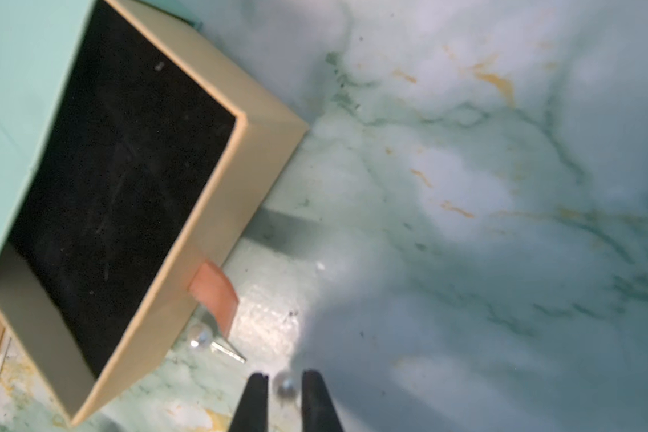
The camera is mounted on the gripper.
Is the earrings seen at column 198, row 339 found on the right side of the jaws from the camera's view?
no
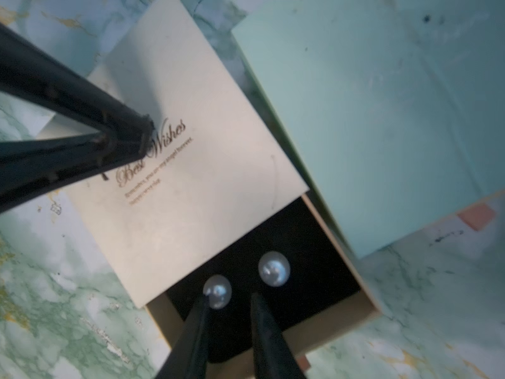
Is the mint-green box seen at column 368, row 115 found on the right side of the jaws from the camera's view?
yes
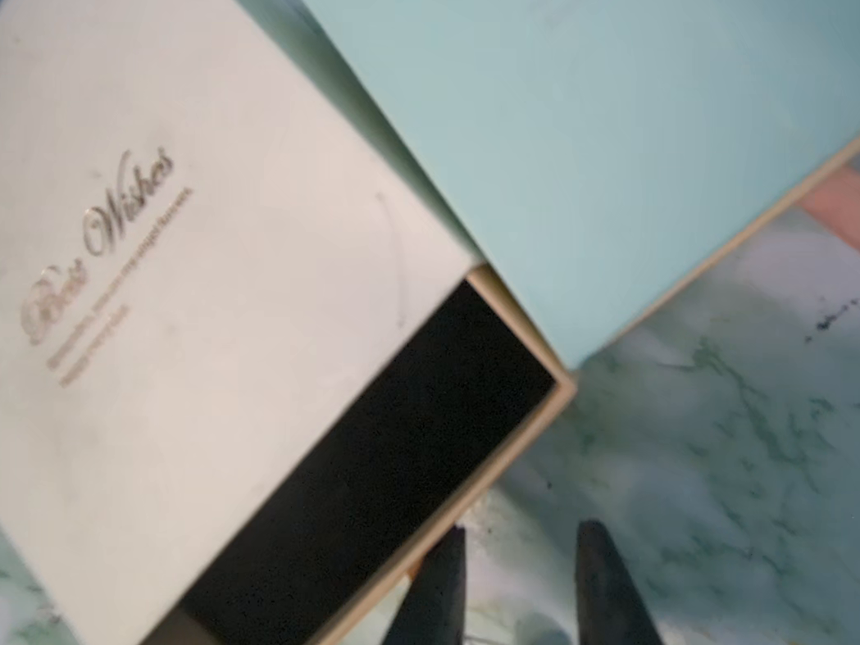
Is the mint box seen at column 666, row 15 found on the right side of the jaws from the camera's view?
yes
